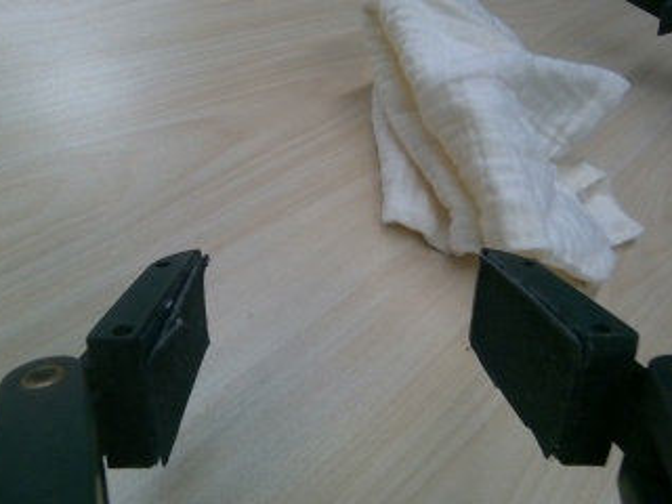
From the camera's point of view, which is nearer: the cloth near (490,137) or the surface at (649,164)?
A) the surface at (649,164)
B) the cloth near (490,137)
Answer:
B
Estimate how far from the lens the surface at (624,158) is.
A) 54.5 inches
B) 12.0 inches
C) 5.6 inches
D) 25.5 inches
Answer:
B
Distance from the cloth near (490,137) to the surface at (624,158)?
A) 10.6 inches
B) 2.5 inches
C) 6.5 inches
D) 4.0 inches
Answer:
C
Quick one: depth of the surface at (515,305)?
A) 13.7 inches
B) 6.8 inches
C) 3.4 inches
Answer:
C
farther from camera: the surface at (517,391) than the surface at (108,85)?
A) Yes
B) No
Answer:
B
